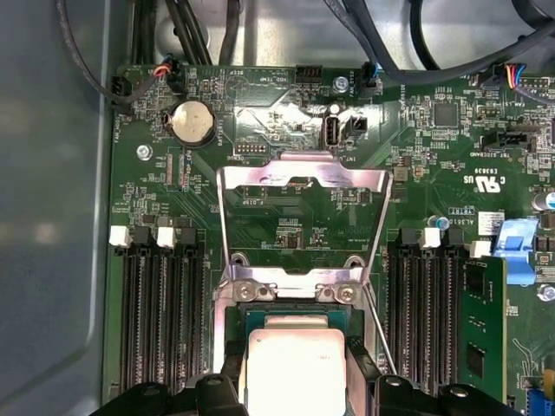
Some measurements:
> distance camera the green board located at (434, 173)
16.6cm
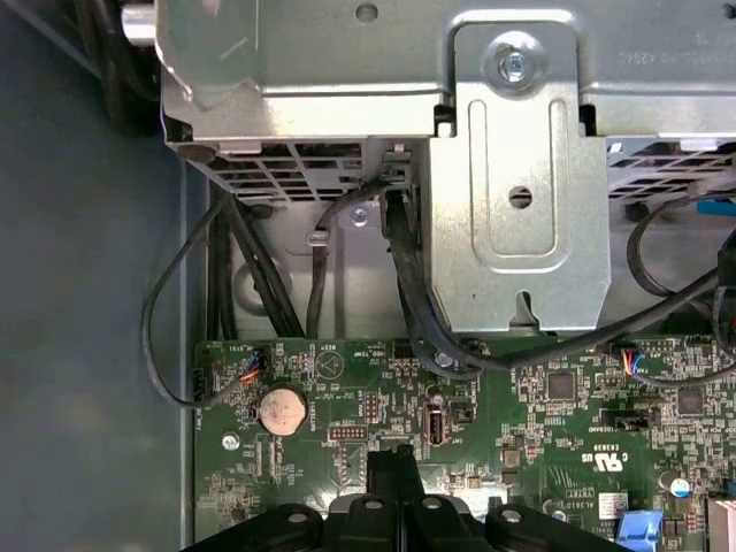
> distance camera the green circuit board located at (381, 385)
20.2cm
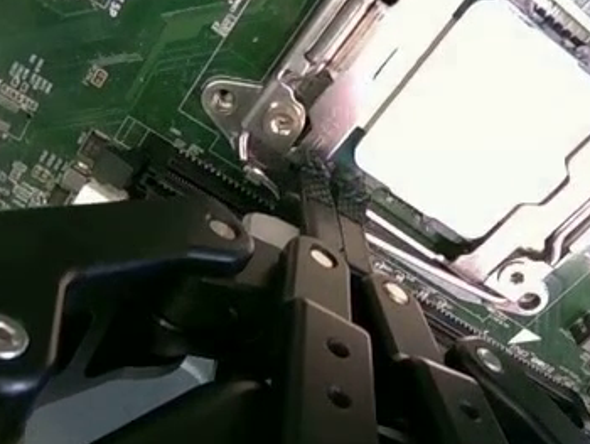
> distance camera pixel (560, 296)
17.5cm
